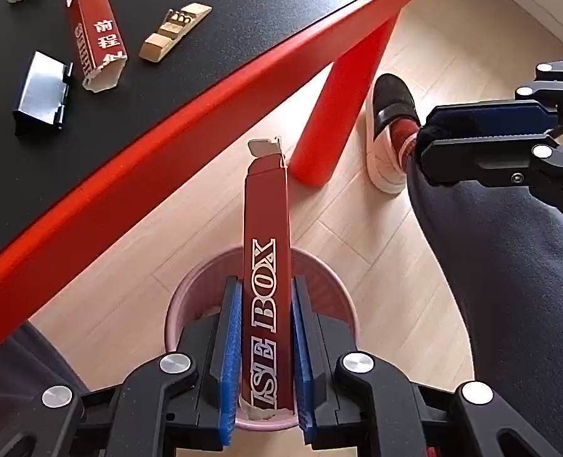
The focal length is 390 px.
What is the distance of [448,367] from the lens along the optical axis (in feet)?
2.114

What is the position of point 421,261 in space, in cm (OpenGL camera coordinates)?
(27.5, -6.7, -72.1)

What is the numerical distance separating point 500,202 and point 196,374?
36.3 cm

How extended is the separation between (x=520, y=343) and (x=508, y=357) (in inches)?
0.62

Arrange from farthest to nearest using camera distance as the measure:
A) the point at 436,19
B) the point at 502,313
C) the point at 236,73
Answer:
the point at 436,19 → the point at 502,313 → the point at 236,73

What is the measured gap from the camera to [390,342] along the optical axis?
642 millimetres

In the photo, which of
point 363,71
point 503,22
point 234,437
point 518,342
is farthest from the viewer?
point 503,22

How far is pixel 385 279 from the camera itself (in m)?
0.688

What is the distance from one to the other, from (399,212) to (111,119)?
675mm

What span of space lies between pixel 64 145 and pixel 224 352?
0.120 meters

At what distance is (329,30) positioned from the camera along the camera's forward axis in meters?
0.220

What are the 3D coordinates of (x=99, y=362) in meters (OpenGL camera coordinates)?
(-0.279, -0.214, -0.529)

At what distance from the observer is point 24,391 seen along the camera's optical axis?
256 mm

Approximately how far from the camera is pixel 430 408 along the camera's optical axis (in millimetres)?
74

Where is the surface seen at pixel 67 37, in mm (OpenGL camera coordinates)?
(-120, 106, -172)

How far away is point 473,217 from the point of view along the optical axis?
38.2cm

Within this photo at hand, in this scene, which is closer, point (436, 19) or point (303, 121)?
point (303, 121)

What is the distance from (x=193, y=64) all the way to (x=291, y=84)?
0.227 feet

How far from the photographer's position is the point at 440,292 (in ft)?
2.303

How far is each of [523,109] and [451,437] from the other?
0.132 metres

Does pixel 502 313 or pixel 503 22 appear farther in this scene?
pixel 503 22

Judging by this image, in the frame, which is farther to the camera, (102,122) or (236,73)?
(236,73)

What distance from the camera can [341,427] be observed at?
0.226ft
